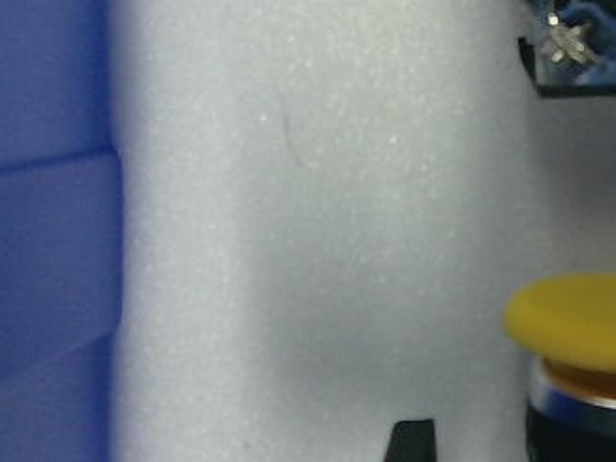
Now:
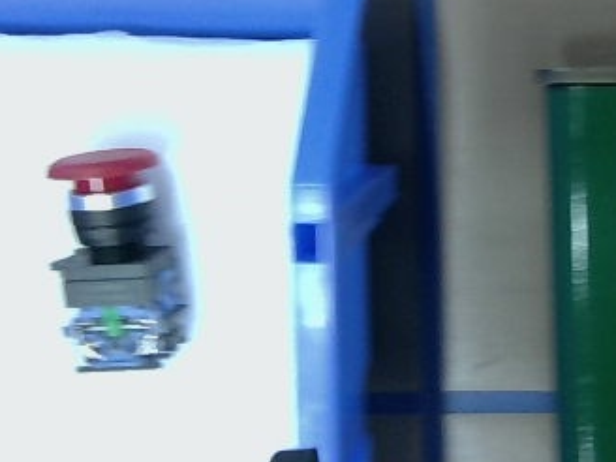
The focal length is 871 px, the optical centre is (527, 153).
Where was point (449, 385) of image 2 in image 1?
out of view
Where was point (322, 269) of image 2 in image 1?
out of view
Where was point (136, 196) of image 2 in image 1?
out of view
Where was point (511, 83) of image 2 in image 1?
out of view
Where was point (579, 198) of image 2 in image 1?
out of view
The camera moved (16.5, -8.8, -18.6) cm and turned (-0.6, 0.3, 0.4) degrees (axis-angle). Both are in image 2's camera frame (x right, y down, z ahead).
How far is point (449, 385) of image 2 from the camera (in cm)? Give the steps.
Same point in image 1: out of view, so can't triangulate
Depth ≈ 37.8 cm
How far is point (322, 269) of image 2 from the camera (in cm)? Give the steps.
Same point in image 1: out of view, so can't triangulate
Depth ≈ 22.9 cm
